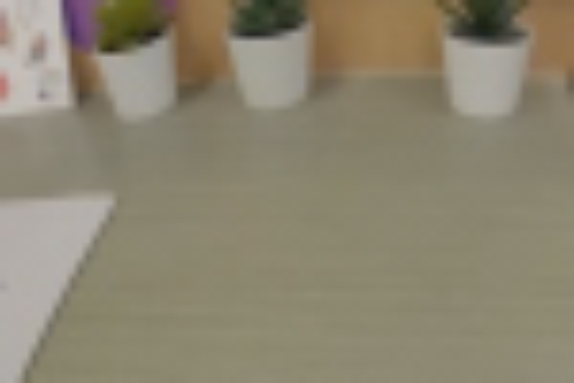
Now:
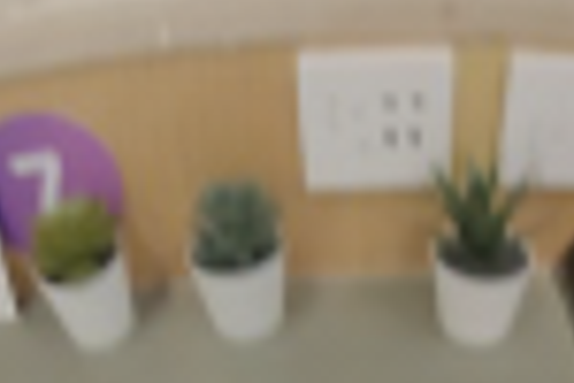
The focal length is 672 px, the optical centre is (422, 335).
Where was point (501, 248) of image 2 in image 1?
[503, 26]
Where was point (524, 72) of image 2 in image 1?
out of view
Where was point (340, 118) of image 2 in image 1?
out of view
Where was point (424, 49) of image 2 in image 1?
out of view
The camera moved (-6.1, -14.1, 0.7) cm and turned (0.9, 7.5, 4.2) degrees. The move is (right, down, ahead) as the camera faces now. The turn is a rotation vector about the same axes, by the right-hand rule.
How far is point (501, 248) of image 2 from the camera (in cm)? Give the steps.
In image 1: (503, 26)
Lens distortion: too large to triangulate
Depth ≈ 40.0 cm
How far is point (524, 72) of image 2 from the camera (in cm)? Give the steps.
In image 1: out of view, so can't triangulate
Depth ≈ 36.4 cm
